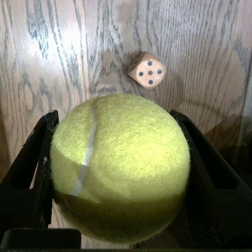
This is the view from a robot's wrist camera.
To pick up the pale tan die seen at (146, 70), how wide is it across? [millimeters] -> Best guess: 55 millimeters.
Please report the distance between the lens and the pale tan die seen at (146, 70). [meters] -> About 0.369 meters.
